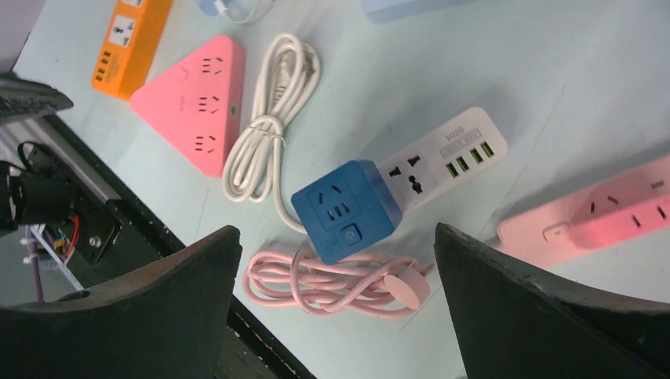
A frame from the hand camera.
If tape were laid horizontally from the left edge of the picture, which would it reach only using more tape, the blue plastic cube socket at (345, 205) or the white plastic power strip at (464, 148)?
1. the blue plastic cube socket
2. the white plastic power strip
2
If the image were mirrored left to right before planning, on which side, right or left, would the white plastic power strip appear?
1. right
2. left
2
